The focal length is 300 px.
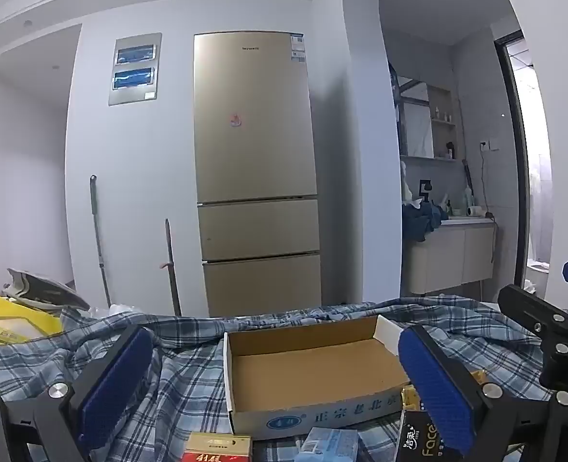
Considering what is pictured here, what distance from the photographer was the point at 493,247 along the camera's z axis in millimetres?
1657

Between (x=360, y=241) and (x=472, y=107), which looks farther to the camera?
(x=472, y=107)

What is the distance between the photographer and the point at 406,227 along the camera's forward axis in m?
1.53

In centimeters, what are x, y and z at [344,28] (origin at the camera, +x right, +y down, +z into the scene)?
(34.3, -113.6, 136.2)

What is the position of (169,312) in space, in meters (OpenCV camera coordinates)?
(-0.711, 0.502, 1.697)

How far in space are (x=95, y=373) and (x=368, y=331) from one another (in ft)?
1.41

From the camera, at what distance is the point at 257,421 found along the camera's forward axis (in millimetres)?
222

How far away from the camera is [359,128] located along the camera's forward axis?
4.603 ft

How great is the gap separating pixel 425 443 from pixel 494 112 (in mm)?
2328

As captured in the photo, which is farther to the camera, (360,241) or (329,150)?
(329,150)

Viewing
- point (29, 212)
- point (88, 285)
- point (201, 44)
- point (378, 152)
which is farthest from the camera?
point (29, 212)

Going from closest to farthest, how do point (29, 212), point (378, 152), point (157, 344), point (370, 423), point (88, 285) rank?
point (370, 423) → point (157, 344) → point (378, 152) → point (88, 285) → point (29, 212)

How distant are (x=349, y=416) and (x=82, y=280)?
1.91 metres

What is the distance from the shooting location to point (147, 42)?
1521 mm

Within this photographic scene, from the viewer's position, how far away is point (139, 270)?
164.9 centimetres

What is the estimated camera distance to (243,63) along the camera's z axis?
1.19 m

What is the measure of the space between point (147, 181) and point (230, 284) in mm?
861

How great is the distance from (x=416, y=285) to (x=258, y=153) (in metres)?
1.14

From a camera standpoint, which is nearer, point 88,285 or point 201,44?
point 201,44

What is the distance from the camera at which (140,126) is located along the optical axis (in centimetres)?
158.5

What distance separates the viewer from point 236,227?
1.26 meters

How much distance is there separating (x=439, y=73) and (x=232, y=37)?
5.709ft

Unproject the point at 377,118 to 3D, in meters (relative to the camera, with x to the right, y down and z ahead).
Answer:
(0.491, -0.587, 1.418)
